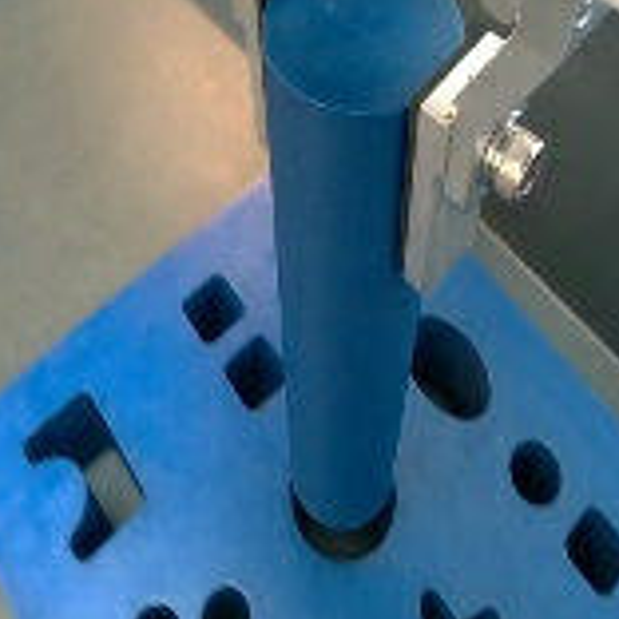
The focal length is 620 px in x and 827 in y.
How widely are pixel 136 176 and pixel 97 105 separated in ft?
0.186

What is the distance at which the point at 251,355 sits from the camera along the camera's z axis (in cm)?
28.9

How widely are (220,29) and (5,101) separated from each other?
14.9cm

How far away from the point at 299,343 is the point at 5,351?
0.784 feet

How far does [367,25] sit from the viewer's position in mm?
120

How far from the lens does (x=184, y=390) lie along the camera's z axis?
0.272 metres

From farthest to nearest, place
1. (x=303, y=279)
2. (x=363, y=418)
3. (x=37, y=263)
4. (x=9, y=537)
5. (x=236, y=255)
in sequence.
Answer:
(x=37, y=263), (x=236, y=255), (x=9, y=537), (x=363, y=418), (x=303, y=279)

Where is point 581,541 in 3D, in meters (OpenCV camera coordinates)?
(0.121, 0.077, 0.271)

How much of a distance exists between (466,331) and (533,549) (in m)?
0.079

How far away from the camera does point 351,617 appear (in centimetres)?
23.5

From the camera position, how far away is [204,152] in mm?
399

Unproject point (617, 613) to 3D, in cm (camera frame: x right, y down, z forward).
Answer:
(12.0, 8.9, 23.7)

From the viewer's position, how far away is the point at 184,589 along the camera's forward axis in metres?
0.238

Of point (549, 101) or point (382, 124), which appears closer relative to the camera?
point (382, 124)

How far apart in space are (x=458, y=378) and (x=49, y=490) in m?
0.190

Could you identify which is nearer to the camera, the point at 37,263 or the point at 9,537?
the point at 9,537

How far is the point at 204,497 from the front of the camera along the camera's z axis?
253mm

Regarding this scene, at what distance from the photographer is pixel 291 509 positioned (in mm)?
252

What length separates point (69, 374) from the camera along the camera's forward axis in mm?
274

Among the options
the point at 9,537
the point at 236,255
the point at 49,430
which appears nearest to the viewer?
the point at 9,537

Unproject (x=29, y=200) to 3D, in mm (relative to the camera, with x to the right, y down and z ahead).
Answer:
(-170, -50, 379)

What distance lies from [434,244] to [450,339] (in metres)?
0.177
